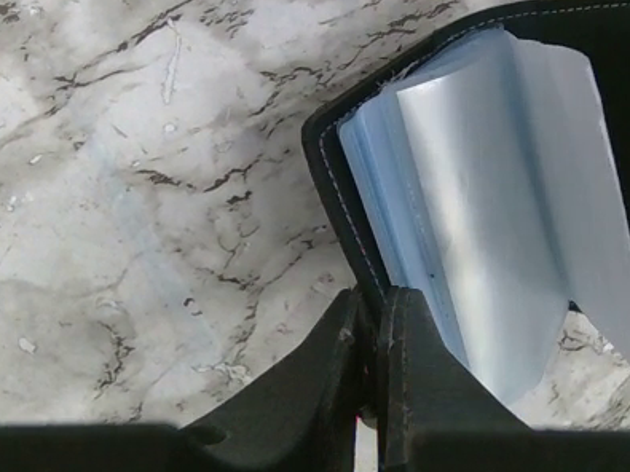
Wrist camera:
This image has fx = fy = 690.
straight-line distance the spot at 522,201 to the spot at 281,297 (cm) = 7
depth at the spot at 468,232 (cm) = 17
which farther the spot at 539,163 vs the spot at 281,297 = spot at 281,297
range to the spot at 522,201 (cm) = 17
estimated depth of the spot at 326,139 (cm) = 15
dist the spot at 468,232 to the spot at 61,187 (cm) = 10
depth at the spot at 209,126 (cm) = 18
